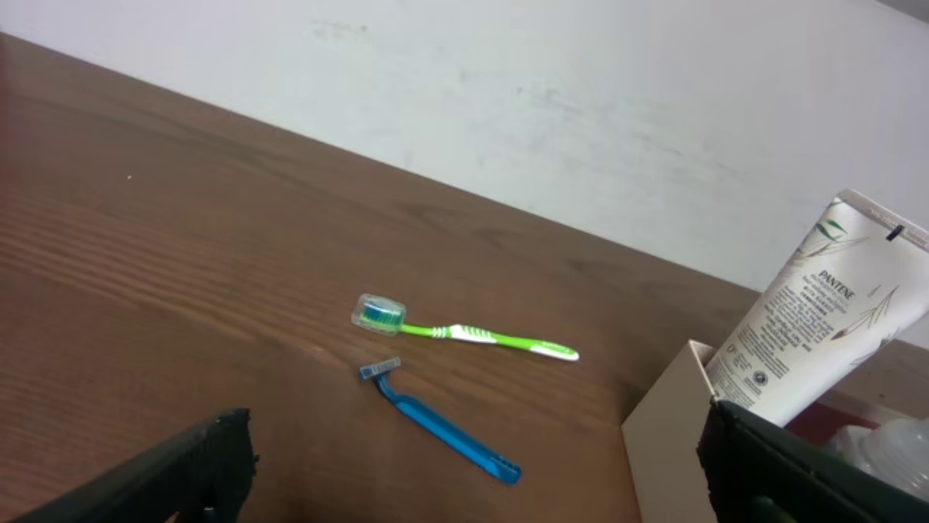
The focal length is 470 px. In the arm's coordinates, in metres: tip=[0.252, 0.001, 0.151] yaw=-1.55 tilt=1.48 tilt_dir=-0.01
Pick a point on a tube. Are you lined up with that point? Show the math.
Tube: pixel (846, 295)
Going straight down, the gripper lands: below the picture
Gap right in the picture ≈ 0.195 m
Gap up in the picture ≈ 0.124 m
Picture right, in the arm's axes = (cos(yaw), sin(yaw)) = (cos(-1.55), sin(-1.55)) = (0.021, -1.000)
Picture up, in the arm's axes = (-sin(yaw), cos(yaw)) = (1.000, 0.021)
Move = gap right × picture right + gap up × picture up = 0.195 × (0.021, -1.000) + 0.124 × (1.000, 0.021) = (0.128, -0.192) m
Target = tip + move = (0.252, 0.001) + (0.128, -0.192) = (0.380, -0.191) m
Distance to move = √(0.128² + (-0.192)²) = 0.231 m
Lined up (within 0.02 m)? 0.231 ≥ 0.02, so no
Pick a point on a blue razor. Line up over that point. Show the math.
Blue razor: pixel (488, 459)
Going straight down, the gripper lands: below the picture
Gap right in the picture ≈ 0.071 m
Gap up in the picture ≈ 0.114 m
Picture right, in the arm's axes = (cos(yaw), sin(yaw)) = (cos(-1.55), sin(-1.55)) = (0.021, -1.000)
Picture up, in the arm's axes = (-sin(yaw), cos(yaw)) = (1.000, 0.021)
Move = gap right × picture right + gap up × picture up = 0.071 × (0.021, -1.000) + 0.114 × (1.000, 0.021) = (0.115, -0.069) m
Target = tip + move = (0.252, 0.001) + (0.115, -0.069) = (0.367, -0.068) m
Distance to move = √(0.115² + (-0.069)²) = 0.134 m
Already lined up (within 0.02 m)? 0.134 ≥ 0.02, so no
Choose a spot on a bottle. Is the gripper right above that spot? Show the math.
Bottle: pixel (889, 451)
Going straight down, the gripper lands: below the picture
Gap right in the picture ≈ 0.252 m
Gap up in the picture ≈ 0.093 m
Picture right, in the arm's axes = (cos(yaw), sin(yaw)) = (cos(-1.55), sin(-1.55)) = (0.021, -1.000)
Picture up, in the arm's axes = (-sin(yaw), cos(yaw)) = (1.000, 0.021)
Move = gap right × picture right + gap up × picture up = 0.252 × (0.021, -1.000) + 0.093 × (1.000, 0.021) = (0.098, -0.250) m
Target = tip + move = (0.252, 0.001) + (0.098, -0.250) = (0.350, -0.249) m
Distance to move = √(0.098² + (-0.250)²) = 0.269 m
Lined up (within 0.02 m)? 0.269 ≥ 0.02, so no
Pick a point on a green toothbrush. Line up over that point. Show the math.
Green toothbrush: pixel (379, 314)
Going straight down, the gripper lands: below the picture
Gap right in the picture ≈ -0.013 m
Gap up in the picture ≈ 0.206 m
Picture right, in the arm's axes = (cos(yaw), sin(yaw)) = (cos(-1.55), sin(-1.55)) = (0.021, -1.000)
Picture up, in the arm's axes = (-sin(yaw), cos(yaw)) = (1.000, 0.021)
Move = gap right × picture right + gap up × picture up = -0.013 × (0.021, -1.000) + 0.206 × (1.000, 0.021) = (0.206, 0.017) m
Target = tip + move = (0.252, 0.001) + (0.206, 0.017) = (0.458, 0.018) m
Distance to move = √(0.206² + 0.017²) = 0.207 m
Already lined up (within 0.02 m)? 0.207 ≥ 0.02, so no
